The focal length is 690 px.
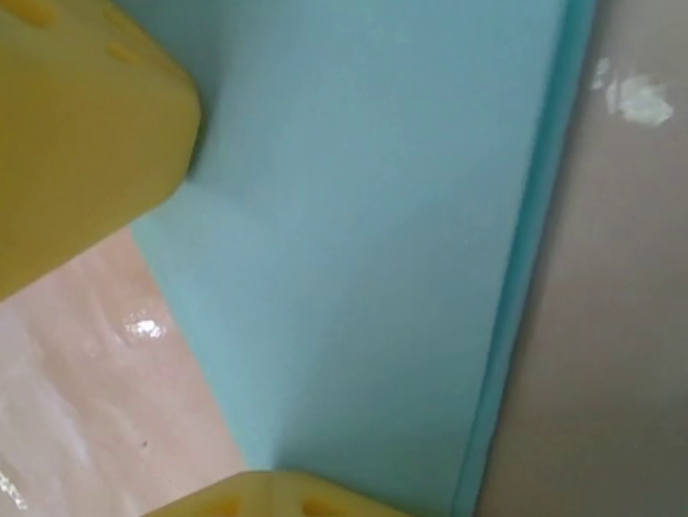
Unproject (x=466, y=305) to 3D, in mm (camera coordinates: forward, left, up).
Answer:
(76, -13, -5)

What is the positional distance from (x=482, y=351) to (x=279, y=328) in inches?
1.03

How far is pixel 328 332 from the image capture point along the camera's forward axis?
85 mm

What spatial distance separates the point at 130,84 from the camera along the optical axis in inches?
2.79

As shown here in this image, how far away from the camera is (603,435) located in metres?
0.07

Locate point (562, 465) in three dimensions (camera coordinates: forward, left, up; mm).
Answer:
(74, -22, -21)

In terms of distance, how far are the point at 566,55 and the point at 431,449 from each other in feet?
0.15

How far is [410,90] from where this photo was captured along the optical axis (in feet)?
0.24

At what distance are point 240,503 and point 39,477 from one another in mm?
61

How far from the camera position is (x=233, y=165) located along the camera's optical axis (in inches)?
3.49

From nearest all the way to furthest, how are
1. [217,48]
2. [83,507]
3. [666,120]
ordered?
[666,120] < [217,48] < [83,507]

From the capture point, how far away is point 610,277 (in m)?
0.07

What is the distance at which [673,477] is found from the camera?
6.9 centimetres

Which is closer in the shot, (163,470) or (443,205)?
(443,205)

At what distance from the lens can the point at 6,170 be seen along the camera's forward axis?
0.193 ft

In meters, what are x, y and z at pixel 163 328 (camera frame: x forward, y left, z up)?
(0.101, 0.027, -0.010)

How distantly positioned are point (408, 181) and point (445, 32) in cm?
1.6

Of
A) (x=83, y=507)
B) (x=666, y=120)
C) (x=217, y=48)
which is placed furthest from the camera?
(x=83, y=507)

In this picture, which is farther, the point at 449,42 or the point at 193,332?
the point at 193,332

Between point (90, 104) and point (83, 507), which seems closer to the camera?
point (90, 104)

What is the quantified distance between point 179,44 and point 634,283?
61mm

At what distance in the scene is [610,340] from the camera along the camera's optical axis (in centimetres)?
7.0

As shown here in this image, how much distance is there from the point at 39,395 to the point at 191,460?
1.45 inches
